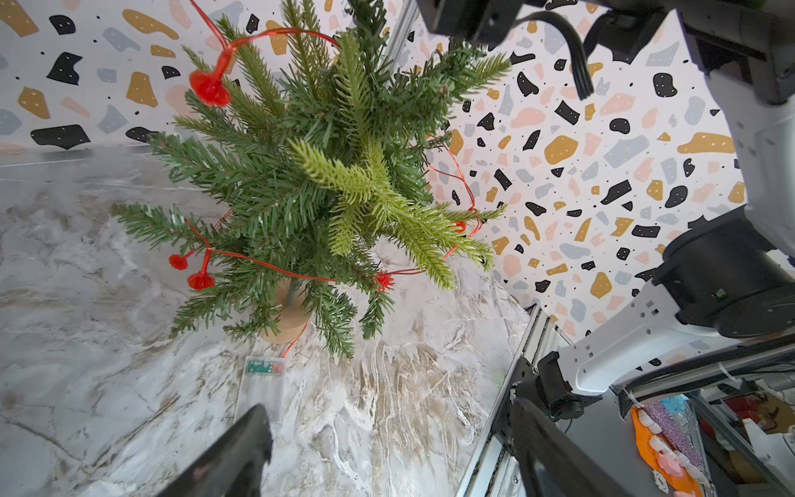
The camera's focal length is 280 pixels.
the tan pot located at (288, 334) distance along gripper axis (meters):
0.239
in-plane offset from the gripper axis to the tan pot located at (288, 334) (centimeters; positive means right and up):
[-14.4, -17.3]
